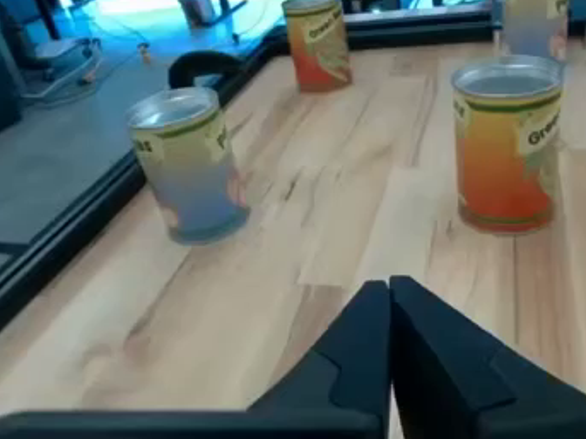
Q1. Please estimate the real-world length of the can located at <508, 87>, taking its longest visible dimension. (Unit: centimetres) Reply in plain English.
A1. Tip to tip, the can located at <508, 87> measures about 11.2 centimetres.

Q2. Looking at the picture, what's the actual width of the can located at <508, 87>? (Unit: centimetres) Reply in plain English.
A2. In reality, the can located at <508, 87> is 5.9 centimetres wide.

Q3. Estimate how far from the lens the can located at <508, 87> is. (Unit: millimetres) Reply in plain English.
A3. In camera coordinates, the can located at <508, 87> has a depth of 326 millimetres.

